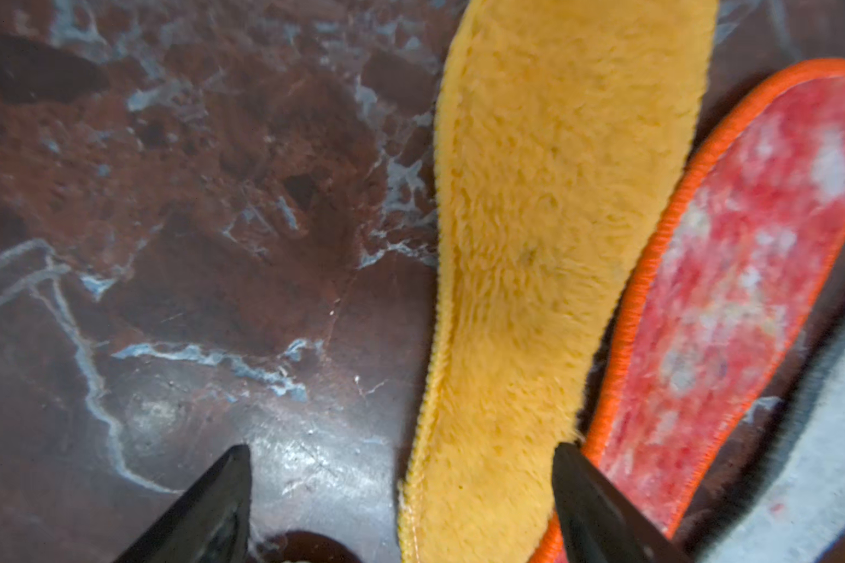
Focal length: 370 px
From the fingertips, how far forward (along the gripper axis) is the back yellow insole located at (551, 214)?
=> About 41mm, forward only.
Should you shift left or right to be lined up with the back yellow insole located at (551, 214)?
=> Looks like right.
